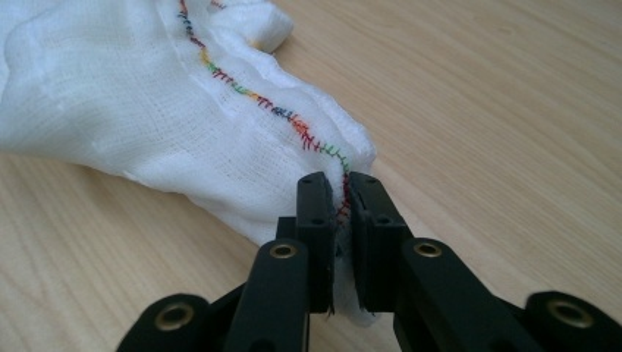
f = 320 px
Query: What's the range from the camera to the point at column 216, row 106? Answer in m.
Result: roughly 0.110 m
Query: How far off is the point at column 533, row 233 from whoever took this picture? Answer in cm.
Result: roughly 14.7 cm
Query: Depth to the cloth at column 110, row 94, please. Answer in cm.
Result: roughly 9.3 cm
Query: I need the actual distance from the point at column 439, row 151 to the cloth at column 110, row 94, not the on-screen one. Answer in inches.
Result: roughly 5.7 in
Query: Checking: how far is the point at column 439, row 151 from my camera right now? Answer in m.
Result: roughly 0.166 m
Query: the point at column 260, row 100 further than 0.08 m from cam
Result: yes
